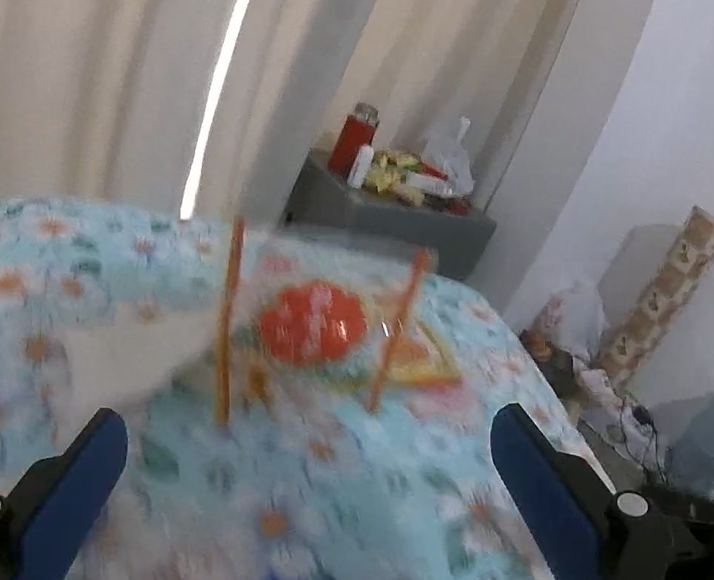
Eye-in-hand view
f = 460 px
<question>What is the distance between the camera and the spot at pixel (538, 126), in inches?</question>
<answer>54.5 inches</answer>
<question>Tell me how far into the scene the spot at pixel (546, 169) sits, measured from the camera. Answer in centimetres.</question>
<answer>136.6 centimetres</answer>
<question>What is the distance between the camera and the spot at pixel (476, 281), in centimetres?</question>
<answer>159.2 centimetres</answer>
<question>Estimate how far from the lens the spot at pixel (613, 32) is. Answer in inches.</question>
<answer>43.1 inches</answer>
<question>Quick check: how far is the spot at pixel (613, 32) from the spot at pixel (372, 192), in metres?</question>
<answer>0.951 metres</answer>
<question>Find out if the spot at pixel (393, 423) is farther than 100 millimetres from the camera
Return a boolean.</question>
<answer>true</answer>
